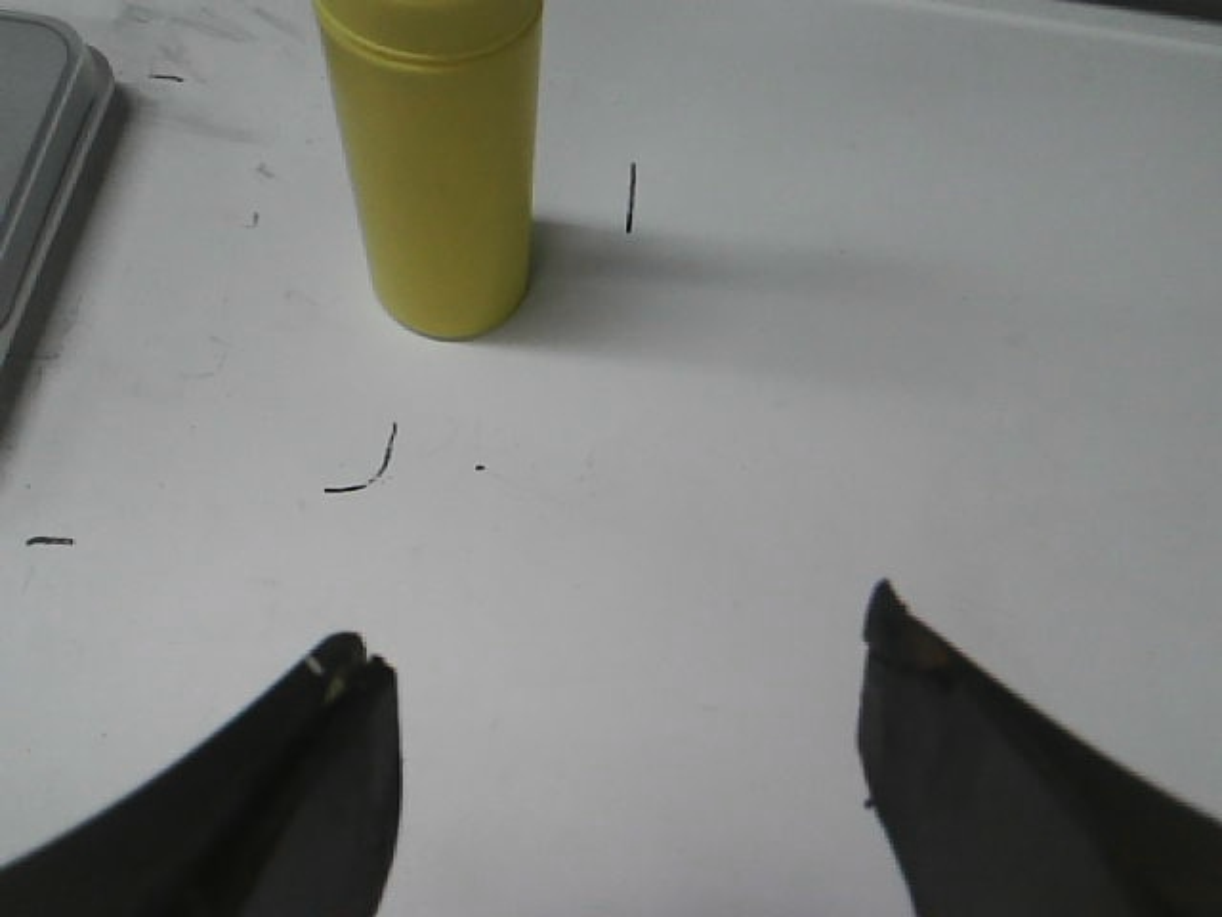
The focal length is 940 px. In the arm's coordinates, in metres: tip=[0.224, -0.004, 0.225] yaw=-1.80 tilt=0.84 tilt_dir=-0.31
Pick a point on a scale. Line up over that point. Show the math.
Scale: pixel (58, 85)
Spot straight below the gripper: (569, 837)
Gap right in the image ≈ -0.198 m
Gap up in the image ≈ 0.263 m
Image right, in the arm's axes = (cos(yaw), sin(yaw)) = (cos(-1.80), sin(-1.80)) = (-0.227, -0.974)
Image up, in the arm's axes = (-sin(yaw), cos(yaw)) = (0.974, -0.227)
Move = gap right × image right + gap up × image up = -0.198 × (-0.227, -0.974) + 0.263 × (0.974, -0.227) = (0.301, 0.133) m
Target = tip + move = (0.224, -0.004) + (0.301, 0.133) = (0.525, 0.129) m
Distance to move = √(0.301² + 0.133²) = 0.329 m
Already lined up (within 0.02 m)? 0.329 ≥ 0.02, so no
